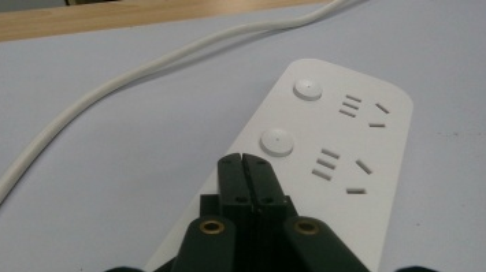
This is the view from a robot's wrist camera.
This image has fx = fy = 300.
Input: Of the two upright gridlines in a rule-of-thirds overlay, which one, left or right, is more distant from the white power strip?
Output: left
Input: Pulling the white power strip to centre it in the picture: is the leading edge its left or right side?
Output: left
